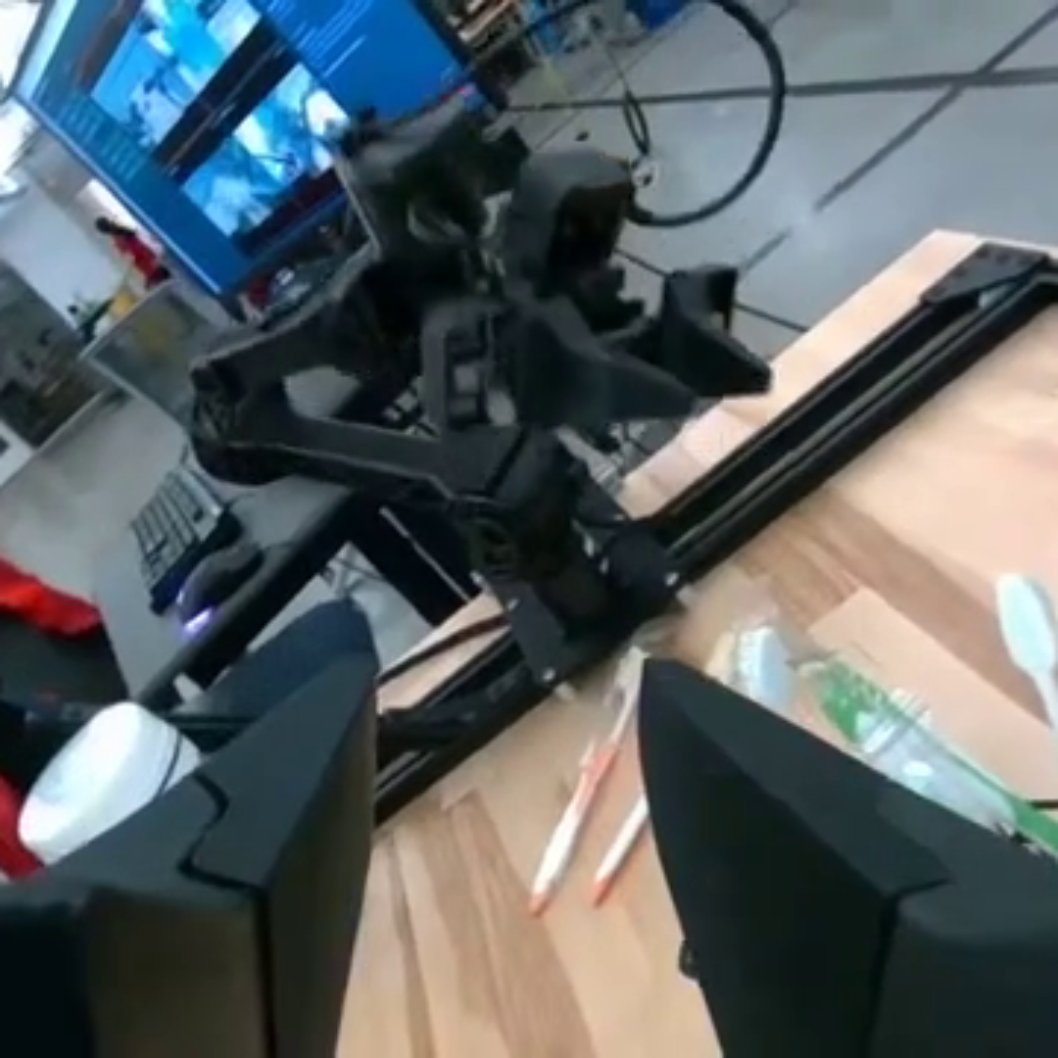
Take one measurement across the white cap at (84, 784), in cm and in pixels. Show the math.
Real size ~ 10.7 cm
Endpoints: (18, 832), (169, 724)
Size in pixels = sqrt((169 - 18)**2 + (832 - 724)**2) = 186 px
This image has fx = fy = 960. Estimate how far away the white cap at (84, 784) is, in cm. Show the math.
Distance from the camera = focal length * real size / size in pixels = 960 * 10.7 / 186 = 55.2 cm
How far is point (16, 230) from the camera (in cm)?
476.7
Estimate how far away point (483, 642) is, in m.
0.773
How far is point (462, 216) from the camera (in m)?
0.470
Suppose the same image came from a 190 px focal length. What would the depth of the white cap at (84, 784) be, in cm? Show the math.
Distance from the camera = focal length * real size / size in pixels = 190 * 10.7 / 186 = 10.9 cm
